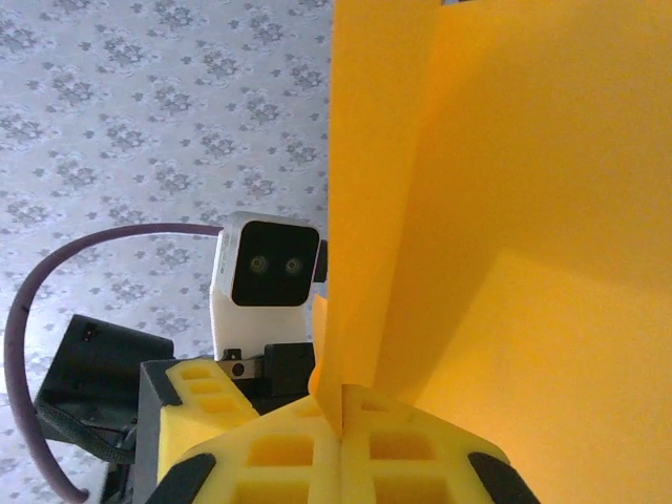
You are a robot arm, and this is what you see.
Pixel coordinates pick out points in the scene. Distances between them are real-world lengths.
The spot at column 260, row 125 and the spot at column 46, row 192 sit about thirty-one centimetres from each other.
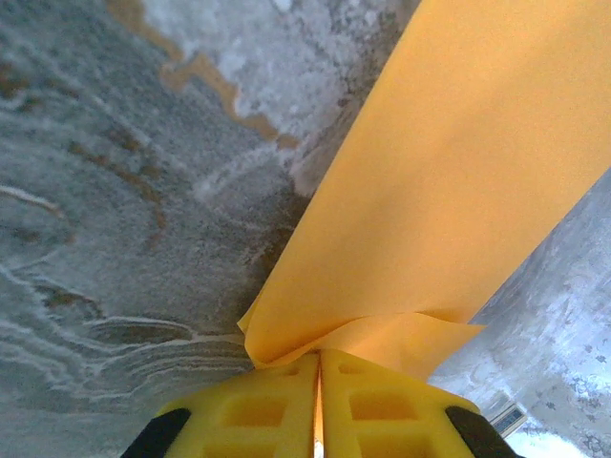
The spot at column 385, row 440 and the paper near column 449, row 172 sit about five centimetres from each other.
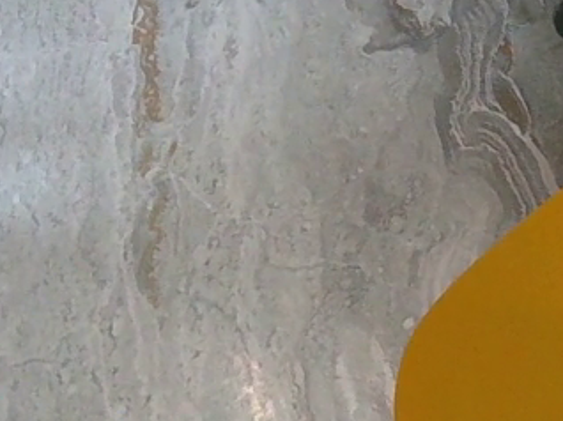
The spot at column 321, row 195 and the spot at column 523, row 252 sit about six centimetres from each other.
